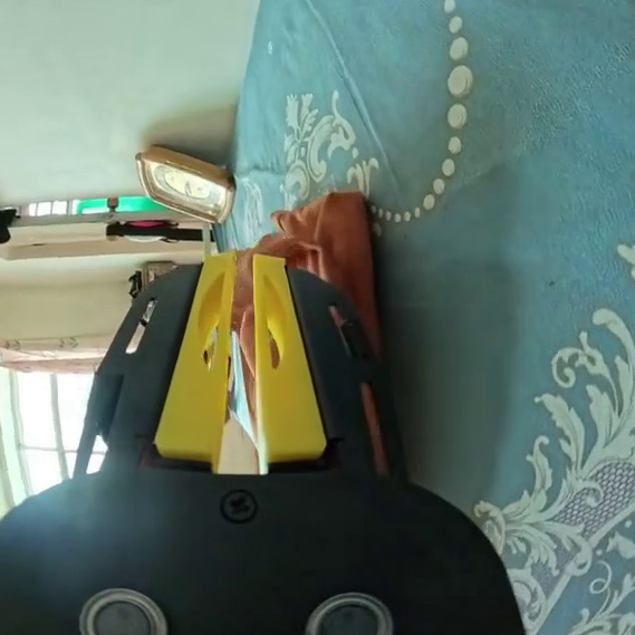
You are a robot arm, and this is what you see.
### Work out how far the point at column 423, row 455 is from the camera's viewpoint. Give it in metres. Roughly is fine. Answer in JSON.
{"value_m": 0.2}

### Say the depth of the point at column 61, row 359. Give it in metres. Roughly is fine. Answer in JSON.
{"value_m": 2.6}

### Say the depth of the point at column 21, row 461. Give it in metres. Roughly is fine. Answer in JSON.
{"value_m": 2.6}

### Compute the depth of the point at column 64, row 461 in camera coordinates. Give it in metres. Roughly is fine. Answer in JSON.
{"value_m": 2.8}

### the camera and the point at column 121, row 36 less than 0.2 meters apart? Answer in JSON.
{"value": false}

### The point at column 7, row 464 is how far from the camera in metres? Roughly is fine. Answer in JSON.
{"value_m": 2.4}

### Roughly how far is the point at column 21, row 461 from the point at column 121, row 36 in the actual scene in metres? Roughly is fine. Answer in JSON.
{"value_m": 4.7}

